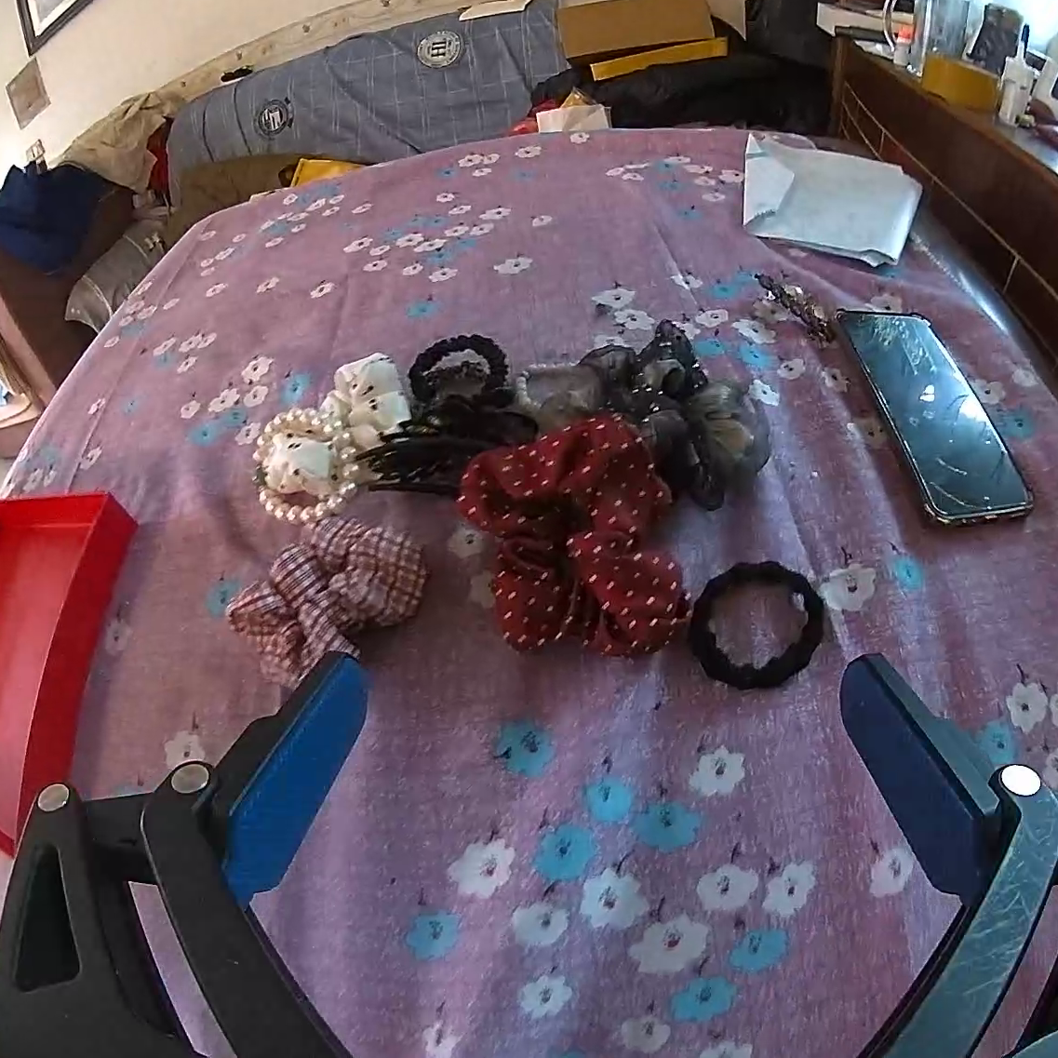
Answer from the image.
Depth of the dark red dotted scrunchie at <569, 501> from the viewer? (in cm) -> 21.4cm
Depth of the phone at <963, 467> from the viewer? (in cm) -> 25.6cm
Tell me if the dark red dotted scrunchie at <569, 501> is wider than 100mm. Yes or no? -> no
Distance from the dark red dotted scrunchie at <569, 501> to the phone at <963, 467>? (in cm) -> 20.5cm
